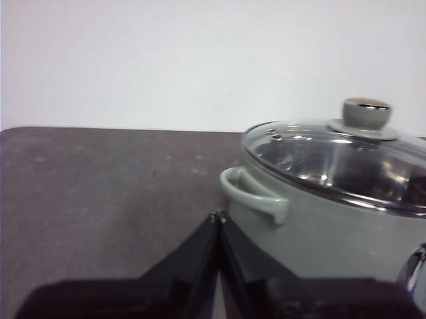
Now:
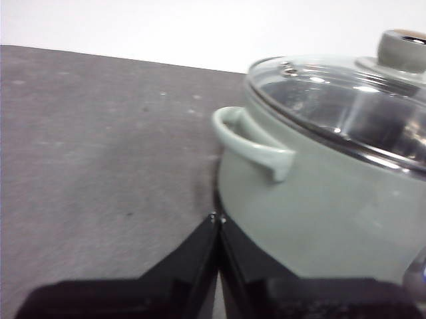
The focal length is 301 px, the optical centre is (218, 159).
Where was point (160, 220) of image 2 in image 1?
hidden
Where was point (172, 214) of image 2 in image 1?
hidden
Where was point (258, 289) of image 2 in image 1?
on the gripper
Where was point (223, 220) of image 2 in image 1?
on the gripper
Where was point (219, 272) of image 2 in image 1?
on the gripper
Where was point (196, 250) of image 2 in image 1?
on the gripper
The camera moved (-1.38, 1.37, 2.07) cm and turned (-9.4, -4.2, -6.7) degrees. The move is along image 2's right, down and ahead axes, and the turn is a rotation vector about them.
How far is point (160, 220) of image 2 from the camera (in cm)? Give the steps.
In image 1: hidden, so can't triangulate
Estimated depth ≈ 29.3 cm
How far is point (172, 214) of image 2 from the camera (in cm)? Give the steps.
In image 1: hidden, so can't triangulate
Estimated depth ≈ 30.1 cm
